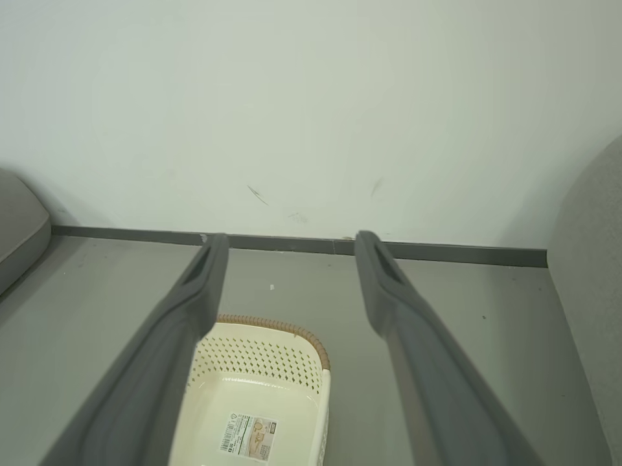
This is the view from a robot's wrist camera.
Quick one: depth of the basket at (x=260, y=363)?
around 0.511 meters
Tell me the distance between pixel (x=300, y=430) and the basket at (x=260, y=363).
around 0.111 meters
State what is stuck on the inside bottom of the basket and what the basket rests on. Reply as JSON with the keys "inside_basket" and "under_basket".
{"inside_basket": "printed label", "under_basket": "grey floor"}
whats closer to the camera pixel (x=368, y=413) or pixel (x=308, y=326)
pixel (x=368, y=413)
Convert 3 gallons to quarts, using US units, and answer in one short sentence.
3 US gallons is equal to 12 US quarts.
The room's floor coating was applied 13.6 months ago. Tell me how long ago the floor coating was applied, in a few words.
13.6 months ago
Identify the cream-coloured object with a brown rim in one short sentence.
It is a plastic basket.
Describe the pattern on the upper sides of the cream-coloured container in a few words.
Rows of small holes
